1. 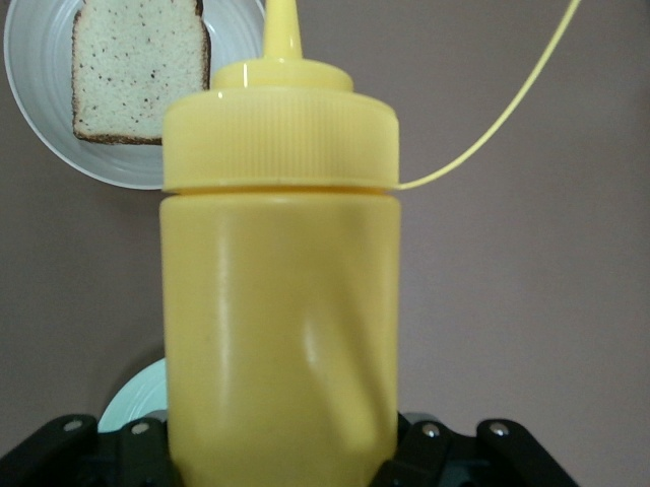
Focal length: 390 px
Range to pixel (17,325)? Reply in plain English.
I'd say 12.7 inches.
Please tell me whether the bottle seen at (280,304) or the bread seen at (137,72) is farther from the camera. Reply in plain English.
The bread is the farther one.
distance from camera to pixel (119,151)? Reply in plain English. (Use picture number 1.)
12.4 inches or so.
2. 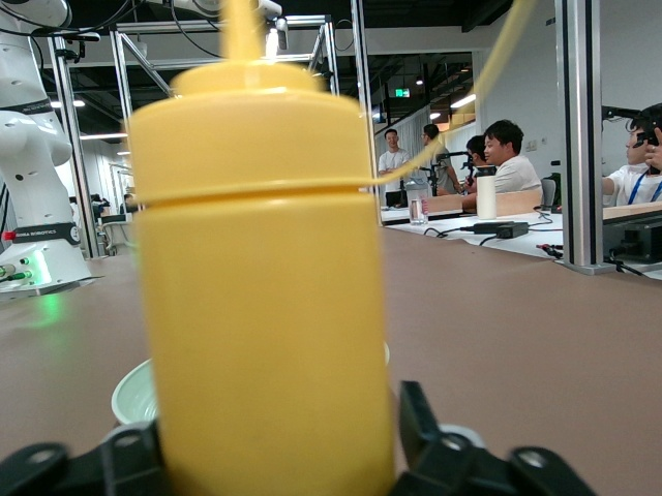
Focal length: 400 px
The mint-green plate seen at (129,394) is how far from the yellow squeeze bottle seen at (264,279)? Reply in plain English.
Straight line: 9.9 inches.
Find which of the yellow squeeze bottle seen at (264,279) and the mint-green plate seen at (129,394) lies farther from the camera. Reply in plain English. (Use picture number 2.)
I think the mint-green plate.
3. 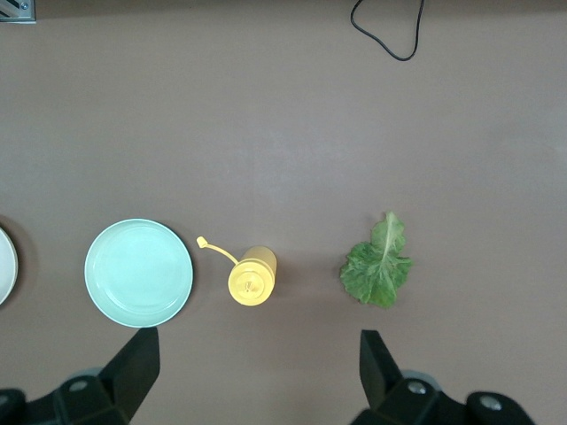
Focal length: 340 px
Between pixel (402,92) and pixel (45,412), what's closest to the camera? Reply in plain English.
Pretty sure it's pixel (45,412).
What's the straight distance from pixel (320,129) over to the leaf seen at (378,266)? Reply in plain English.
Best guess: 10.4 inches.
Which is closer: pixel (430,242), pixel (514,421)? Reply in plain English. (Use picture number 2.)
Pixel (514,421), by the look of it.
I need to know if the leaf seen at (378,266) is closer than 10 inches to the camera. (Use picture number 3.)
No
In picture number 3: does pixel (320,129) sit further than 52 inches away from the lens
No
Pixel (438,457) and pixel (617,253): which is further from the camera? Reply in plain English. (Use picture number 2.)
Looks like pixel (617,253).
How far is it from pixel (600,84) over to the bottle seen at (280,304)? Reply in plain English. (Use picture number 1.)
16.8 inches or so.
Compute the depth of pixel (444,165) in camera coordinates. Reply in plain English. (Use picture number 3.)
It's about 24.2 inches away.
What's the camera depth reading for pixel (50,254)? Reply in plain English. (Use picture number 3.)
25.4 inches or so.
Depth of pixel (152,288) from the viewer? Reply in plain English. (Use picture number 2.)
It's about 3.6 inches away.
